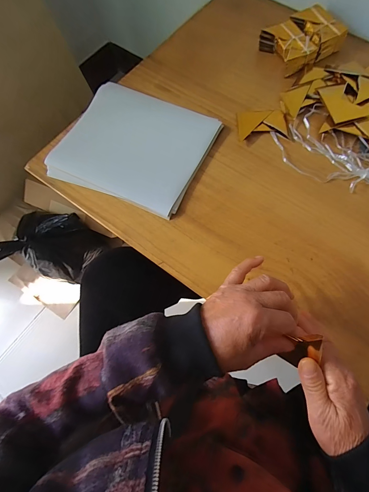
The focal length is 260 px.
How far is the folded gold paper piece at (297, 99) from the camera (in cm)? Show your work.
Edge pixels: (308, 84), (291, 118)
Actual size ~ 7.3 cm
Size in the image = sqrt((308 - 291)**2 + (118 - 84)**2) = 38 px
Depth = focal length * actual size / size in the image = 260 * 7.3 / 38 = 49.9 cm
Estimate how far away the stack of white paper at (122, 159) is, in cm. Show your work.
Edge pixels: (46, 173), (221, 125)
Actual size ~ 33.2 cm
Size in the image = sqrt((221 - 46)**2 + (173 - 125)**2) = 181 px
Depth = focal length * actual size / size in the image = 260 * 33.2 / 181 = 47.7 cm
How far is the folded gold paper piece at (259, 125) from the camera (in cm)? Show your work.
Edge pixels: (237, 126), (287, 124)
Actual size ~ 9.6 cm
Size in the image = sqrt((287 - 237)**2 + (126 - 124)**2) = 50 px
Depth = focal length * actual size / size in the image = 260 * 9.6 / 50 = 49.9 cm
